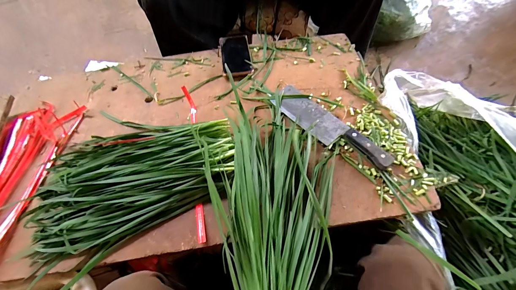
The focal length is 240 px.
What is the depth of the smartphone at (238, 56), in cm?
63.1
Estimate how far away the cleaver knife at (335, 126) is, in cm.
48.7
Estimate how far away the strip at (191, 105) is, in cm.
53.5
